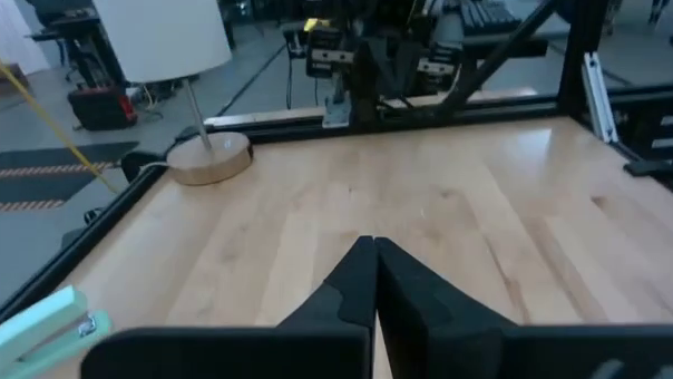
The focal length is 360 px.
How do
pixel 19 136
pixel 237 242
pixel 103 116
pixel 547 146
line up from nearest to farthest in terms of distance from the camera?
1. pixel 237 242
2. pixel 547 146
3. pixel 103 116
4. pixel 19 136

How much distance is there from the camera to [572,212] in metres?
0.409

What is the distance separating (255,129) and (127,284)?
39.6 centimetres

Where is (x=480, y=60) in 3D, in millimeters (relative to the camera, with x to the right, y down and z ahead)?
(372, -332, 920)

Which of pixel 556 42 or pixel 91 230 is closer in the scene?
pixel 91 230

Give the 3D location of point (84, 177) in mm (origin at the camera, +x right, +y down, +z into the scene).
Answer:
(-1911, -88, 2741)

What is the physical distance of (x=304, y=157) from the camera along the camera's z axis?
2.046 feet

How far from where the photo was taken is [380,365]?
0.284m

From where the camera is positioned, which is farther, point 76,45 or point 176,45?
point 76,45

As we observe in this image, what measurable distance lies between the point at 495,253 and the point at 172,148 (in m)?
0.571

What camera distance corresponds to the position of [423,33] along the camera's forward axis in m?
0.427

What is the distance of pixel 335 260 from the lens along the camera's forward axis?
395 mm

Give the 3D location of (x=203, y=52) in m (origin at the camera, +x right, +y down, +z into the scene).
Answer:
(-0.187, -0.192, 0.509)

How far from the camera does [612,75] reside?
9.568 feet

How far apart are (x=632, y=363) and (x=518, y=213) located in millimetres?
428

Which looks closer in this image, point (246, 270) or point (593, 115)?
point (246, 270)

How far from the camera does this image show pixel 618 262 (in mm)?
338

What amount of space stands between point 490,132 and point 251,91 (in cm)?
349.7

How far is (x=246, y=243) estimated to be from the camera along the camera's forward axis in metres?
0.440

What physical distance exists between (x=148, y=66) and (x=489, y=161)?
1.640 ft

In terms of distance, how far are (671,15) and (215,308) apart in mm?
5814

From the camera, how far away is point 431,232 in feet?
1.354

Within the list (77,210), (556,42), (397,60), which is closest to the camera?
(397,60)
